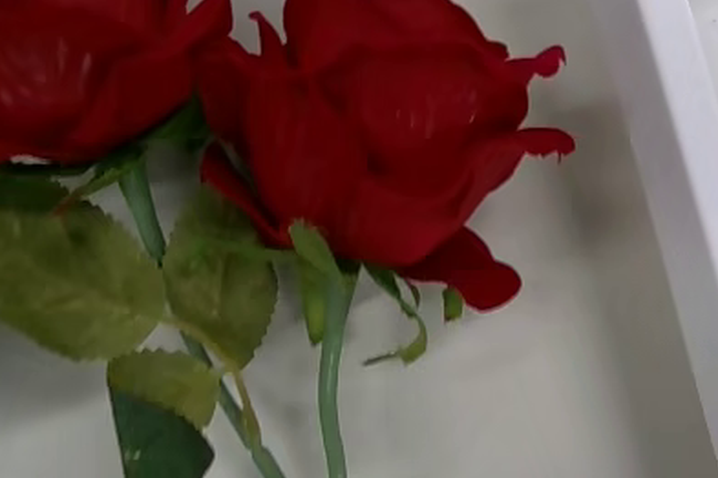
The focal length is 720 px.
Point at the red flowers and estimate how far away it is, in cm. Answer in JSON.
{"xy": [369, 146], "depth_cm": 14.4}
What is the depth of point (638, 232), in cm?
21.0
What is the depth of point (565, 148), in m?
0.157
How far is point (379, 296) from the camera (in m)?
0.213
